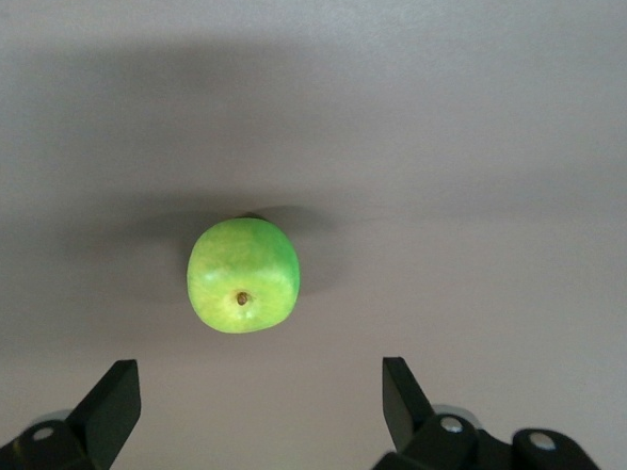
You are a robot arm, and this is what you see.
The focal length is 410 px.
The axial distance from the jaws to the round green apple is 104 millimetres.
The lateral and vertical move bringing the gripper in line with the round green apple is 16 millimetres left and 14 millimetres up.
